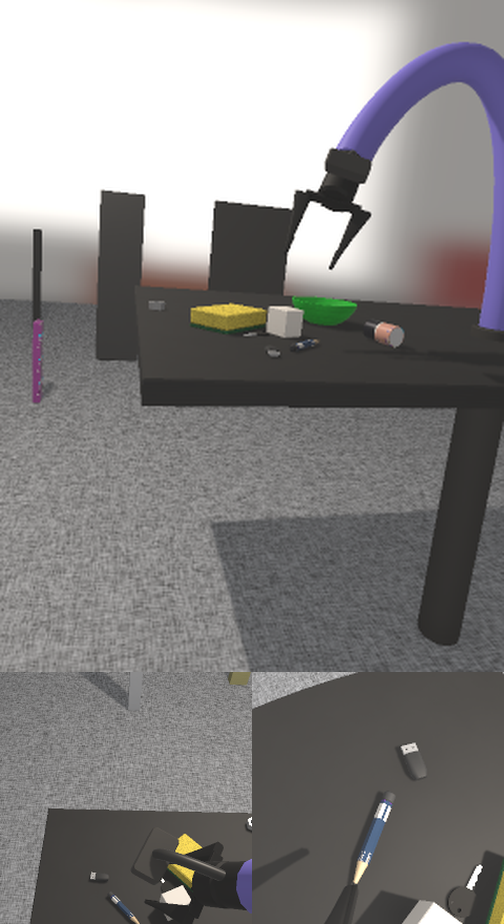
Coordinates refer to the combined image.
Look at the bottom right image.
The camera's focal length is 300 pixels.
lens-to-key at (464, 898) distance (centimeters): 23.8
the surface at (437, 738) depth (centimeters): 28.5
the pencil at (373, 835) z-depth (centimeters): 24.0
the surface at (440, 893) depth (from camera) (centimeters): 24.0
